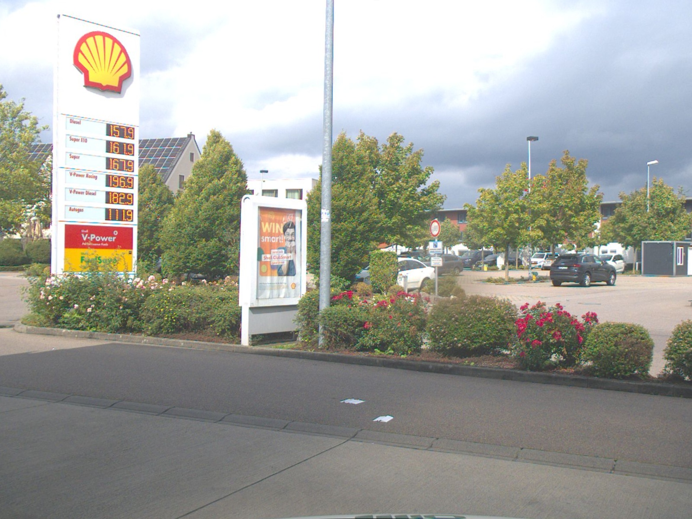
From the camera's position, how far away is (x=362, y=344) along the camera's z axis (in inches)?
460

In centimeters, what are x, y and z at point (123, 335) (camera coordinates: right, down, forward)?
(-429, 140, 1370)

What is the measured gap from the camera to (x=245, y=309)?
13.1 metres

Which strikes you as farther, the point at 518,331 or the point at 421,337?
the point at 421,337

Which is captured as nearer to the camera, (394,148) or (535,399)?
(535,399)

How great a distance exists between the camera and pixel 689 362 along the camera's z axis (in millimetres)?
8216

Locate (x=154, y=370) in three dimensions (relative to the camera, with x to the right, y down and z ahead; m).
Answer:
(-2.69, 1.50, 9.96)

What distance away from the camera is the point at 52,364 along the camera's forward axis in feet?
35.8

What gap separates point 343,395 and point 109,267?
26.6ft

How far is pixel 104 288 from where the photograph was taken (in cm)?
1472

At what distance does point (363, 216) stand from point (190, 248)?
9980mm

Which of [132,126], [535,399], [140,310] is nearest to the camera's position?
[535,399]

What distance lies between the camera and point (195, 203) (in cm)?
3325

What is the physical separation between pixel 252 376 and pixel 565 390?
13.3ft

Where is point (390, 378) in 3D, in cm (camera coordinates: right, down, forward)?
(60, 151, 934)

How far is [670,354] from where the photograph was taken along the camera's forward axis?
28.2 feet

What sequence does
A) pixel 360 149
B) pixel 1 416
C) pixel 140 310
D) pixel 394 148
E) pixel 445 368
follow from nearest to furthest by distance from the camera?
pixel 1 416 < pixel 445 368 < pixel 140 310 < pixel 360 149 < pixel 394 148

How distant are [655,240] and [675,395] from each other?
1782 inches

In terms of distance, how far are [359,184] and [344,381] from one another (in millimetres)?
18581

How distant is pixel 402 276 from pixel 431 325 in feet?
48.0

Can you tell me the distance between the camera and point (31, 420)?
282 inches

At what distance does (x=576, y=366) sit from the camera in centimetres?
947

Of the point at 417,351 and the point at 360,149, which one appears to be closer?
the point at 417,351
